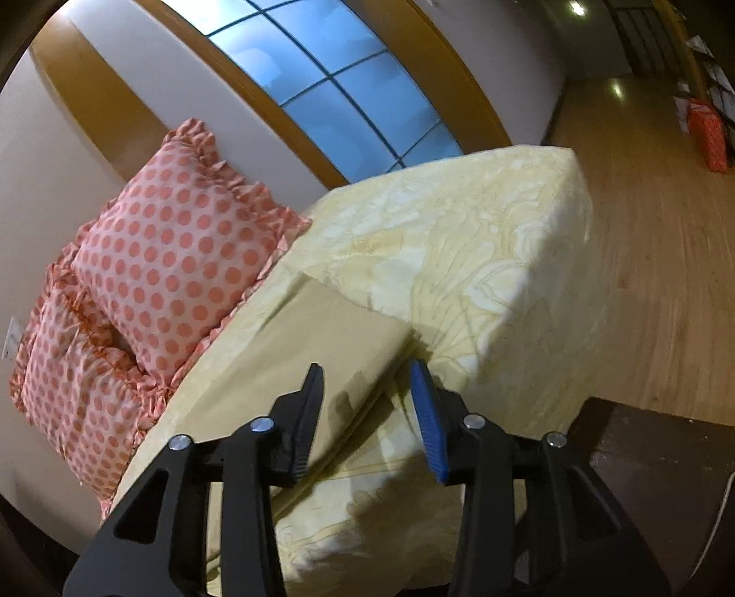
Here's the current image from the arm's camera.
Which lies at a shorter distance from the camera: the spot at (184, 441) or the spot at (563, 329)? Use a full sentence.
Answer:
Between the spot at (184, 441) and the spot at (563, 329), the one more in the foreground is the spot at (184, 441).
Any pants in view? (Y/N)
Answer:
Y
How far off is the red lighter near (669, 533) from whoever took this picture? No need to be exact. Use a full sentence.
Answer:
I can't find the red lighter in this picture.
